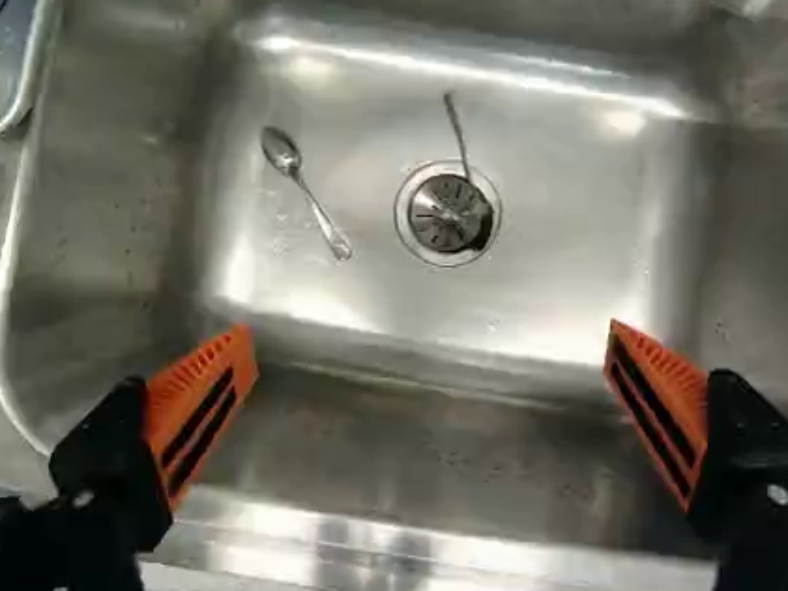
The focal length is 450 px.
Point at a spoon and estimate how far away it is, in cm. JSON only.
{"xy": [281, 152], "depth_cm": 47.1}
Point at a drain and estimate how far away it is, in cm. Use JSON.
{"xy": [448, 212], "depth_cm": 48.2}
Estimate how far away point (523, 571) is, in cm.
26.3
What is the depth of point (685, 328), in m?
0.438
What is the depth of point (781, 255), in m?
0.350
